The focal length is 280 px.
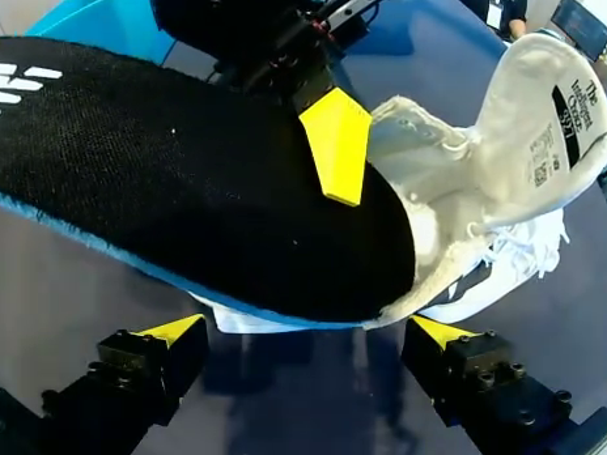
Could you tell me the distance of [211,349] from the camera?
0.552 feet

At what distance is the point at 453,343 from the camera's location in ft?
0.245

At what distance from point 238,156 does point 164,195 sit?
0.027 meters

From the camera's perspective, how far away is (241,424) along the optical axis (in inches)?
5.82

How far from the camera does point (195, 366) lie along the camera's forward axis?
0.093 meters

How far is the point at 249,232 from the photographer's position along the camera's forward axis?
72 millimetres

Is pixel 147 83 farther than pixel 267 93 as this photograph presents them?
No

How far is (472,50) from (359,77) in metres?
0.273

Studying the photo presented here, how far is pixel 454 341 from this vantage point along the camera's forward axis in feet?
0.247

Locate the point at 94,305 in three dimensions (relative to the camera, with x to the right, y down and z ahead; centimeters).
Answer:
(-17.3, 6.7, 17.5)

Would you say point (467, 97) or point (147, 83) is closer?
point (147, 83)

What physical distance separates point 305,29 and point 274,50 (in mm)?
20

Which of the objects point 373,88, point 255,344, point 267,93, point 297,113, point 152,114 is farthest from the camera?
point 373,88

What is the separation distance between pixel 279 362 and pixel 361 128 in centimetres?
14.8

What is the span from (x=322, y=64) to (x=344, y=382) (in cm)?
18.2

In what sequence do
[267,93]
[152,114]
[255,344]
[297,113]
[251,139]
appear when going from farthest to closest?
[255,344], [267,93], [297,113], [251,139], [152,114]

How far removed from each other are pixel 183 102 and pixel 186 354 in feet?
0.275

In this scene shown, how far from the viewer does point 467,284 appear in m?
0.138

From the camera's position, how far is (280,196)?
0.083 meters

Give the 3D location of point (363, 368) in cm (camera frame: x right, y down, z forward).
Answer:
(3.9, 9.4, 16.5)

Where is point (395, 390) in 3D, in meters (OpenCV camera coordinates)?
(0.062, 0.112, 0.158)

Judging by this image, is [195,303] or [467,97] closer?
[195,303]

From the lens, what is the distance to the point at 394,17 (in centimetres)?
36.7
